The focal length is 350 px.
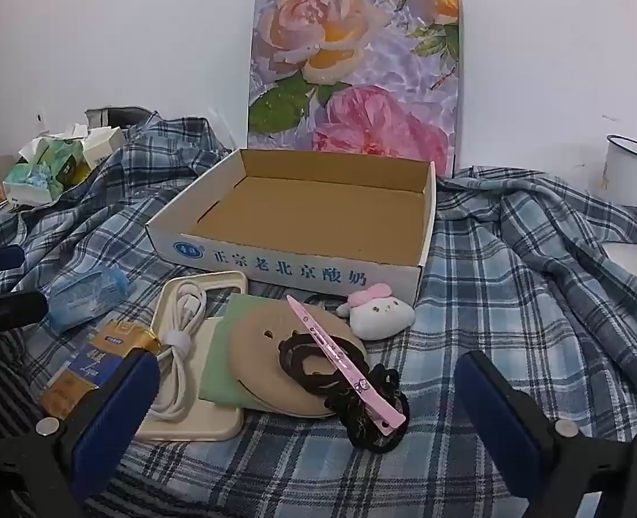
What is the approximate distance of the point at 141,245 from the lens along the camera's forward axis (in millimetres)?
349

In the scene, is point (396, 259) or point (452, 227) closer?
point (396, 259)

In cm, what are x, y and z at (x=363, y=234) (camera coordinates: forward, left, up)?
(32.5, -4.2, 2.3)

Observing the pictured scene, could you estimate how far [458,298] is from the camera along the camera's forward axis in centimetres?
24.9

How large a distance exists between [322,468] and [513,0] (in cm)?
55.8

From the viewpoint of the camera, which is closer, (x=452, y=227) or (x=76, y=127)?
(x=452, y=227)

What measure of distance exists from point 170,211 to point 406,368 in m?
0.255

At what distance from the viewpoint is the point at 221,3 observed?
0.466m

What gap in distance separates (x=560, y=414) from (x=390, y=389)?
0.106 m

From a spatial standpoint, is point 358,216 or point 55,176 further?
point 55,176

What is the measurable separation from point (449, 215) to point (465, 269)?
91mm

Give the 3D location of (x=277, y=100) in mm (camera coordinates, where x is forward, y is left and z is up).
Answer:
(457, 56, 222)

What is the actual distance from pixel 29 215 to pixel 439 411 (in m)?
0.548

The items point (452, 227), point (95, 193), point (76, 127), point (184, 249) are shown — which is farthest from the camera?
point (76, 127)

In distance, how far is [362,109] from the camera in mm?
414

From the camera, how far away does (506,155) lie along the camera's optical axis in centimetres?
45.9

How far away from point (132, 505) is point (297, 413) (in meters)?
0.100

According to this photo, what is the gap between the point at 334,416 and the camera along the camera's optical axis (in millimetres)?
178

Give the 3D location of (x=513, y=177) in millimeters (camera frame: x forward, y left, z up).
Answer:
(368, -236, 96)

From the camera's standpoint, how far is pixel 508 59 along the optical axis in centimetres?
38.1

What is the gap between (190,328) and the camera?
231mm

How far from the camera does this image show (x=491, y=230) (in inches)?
12.31

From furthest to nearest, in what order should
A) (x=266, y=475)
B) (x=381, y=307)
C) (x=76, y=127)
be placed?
1. (x=76, y=127)
2. (x=381, y=307)
3. (x=266, y=475)
